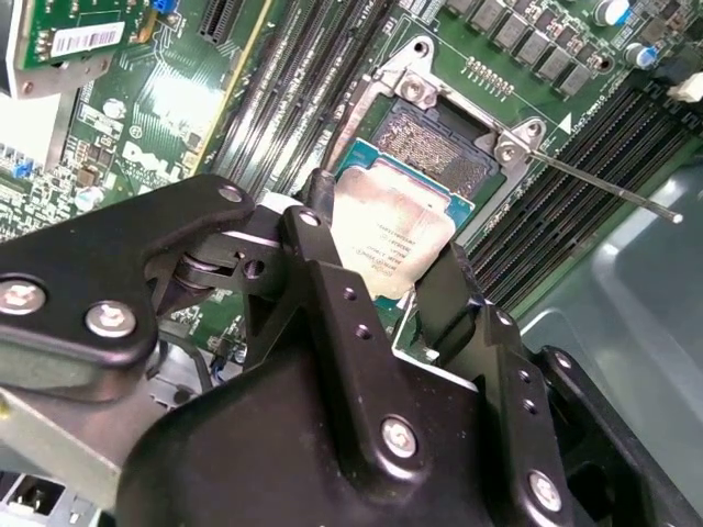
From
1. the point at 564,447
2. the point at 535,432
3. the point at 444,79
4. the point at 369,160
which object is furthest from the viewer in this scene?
the point at 444,79

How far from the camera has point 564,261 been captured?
0.21 meters

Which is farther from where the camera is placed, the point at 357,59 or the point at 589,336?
the point at 589,336

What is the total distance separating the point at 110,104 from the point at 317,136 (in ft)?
0.28

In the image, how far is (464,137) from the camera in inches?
6.99

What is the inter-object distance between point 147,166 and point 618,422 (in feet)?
0.64

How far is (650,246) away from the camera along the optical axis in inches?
7.22

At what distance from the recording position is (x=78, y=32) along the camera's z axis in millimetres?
116

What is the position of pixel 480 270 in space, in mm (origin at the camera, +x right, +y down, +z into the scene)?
(63, 5, 211)

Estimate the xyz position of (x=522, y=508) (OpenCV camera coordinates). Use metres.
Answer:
(0.025, 0.036, 0.063)

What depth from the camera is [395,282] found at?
160mm

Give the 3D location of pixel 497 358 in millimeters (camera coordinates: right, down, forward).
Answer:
(34, 22, 99)

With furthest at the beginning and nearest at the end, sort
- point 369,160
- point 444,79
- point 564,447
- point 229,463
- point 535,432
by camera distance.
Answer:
point 444,79 → point 369,160 → point 564,447 → point 535,432 → point 229,463

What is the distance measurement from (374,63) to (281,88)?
0.121 ft

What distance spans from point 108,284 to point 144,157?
0.14 m

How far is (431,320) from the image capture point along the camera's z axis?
0.14 meters

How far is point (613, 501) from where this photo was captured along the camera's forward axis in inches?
3.48

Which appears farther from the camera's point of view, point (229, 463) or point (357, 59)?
point (357, 59)

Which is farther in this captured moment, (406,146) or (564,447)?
(406,146)

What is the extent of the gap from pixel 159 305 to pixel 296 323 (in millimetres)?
33

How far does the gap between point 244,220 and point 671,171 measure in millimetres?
183

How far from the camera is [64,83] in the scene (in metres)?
0.13

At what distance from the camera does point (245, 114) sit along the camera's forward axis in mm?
173
